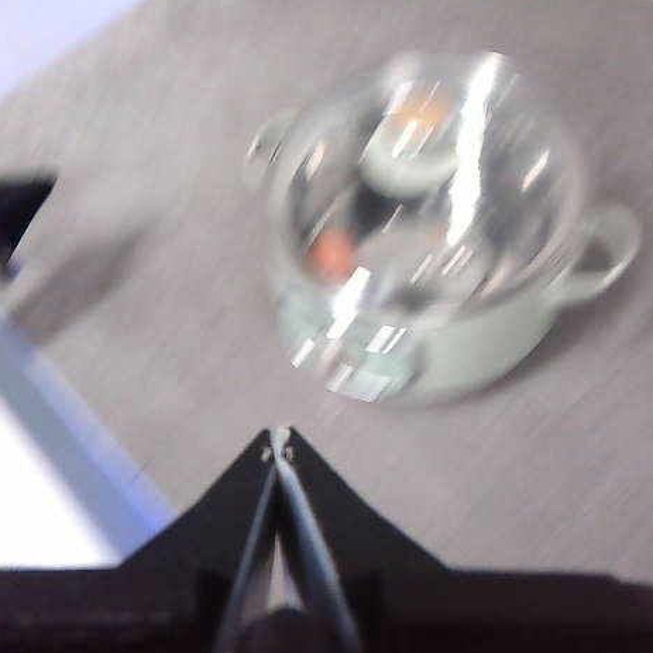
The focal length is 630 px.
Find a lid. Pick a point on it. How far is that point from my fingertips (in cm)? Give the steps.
Where the fingertips would meet: pixel (278, 445), depth ≈ 13.4 cm
Lid: pixel (473, 196), depth ≈ 55.9 cm
Forward = object depth − fingertip depth = 55.9 − 13.4 = 42.5 cm
Right of the fingertips ≈ 17.0 cm
Down from the fingertips ≈ -13.6 cm
Total distance = √(forward² + right² + down²) = √(42.5² + 17.0² + (-13.6)²) = 47.8 cm
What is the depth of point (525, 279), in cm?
42.8
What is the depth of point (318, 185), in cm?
56.7
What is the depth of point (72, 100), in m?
0.838
